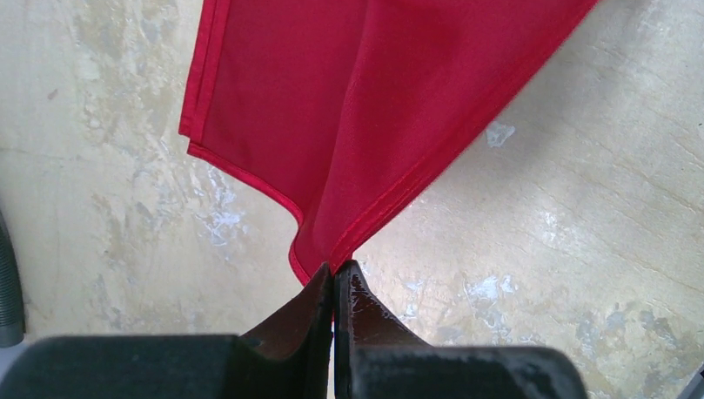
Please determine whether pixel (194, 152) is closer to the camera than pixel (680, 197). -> No
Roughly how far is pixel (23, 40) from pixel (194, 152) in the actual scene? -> 158 millimetres
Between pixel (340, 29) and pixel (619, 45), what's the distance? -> 157 millimetres
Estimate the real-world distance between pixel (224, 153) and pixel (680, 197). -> 297 millimetres
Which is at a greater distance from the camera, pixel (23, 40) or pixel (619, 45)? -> Pixel (23, 40)
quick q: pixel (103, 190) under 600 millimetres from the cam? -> Yes
